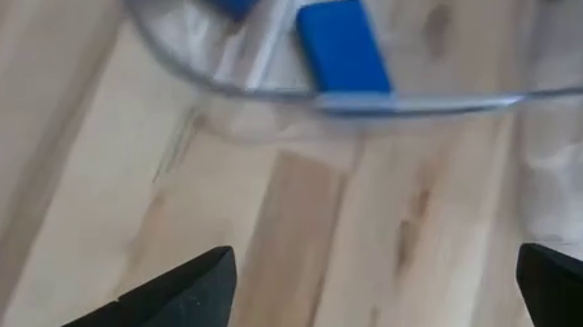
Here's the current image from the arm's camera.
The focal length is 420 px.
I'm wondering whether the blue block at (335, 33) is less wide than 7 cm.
Yes
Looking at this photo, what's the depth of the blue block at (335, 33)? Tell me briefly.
From the viewpoint of this photo, the blue block at (335, 33) is 20.8 cm away.
